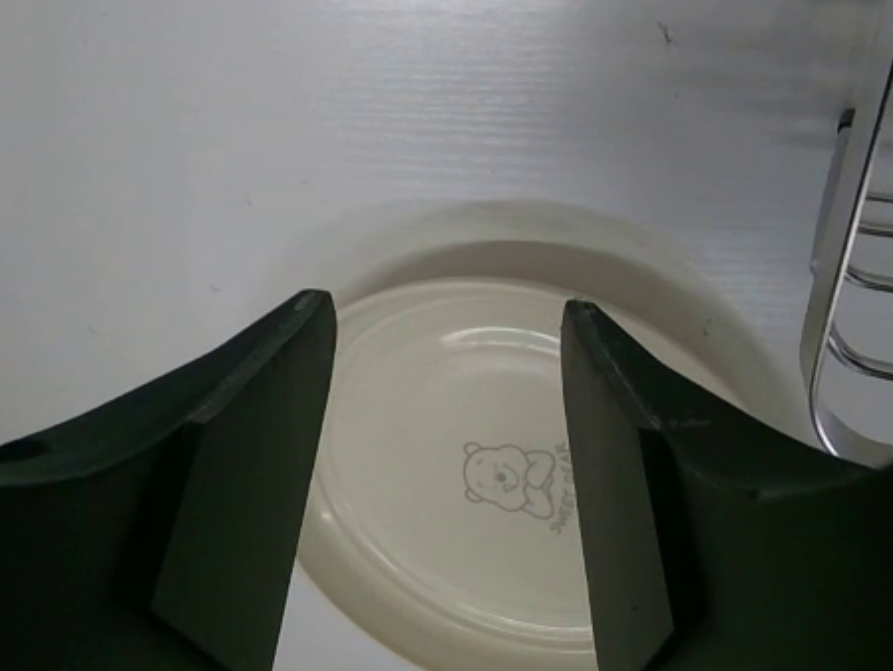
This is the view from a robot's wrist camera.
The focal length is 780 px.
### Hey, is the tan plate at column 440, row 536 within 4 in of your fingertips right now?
no

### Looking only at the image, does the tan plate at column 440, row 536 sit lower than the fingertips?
Yes.

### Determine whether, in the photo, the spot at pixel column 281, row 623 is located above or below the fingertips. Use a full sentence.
The spot at pixel column 281, row 623 appears below the fingertips in the photo.

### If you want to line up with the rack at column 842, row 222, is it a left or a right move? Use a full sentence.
The rack is positioned to the gripper's right.

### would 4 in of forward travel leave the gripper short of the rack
no

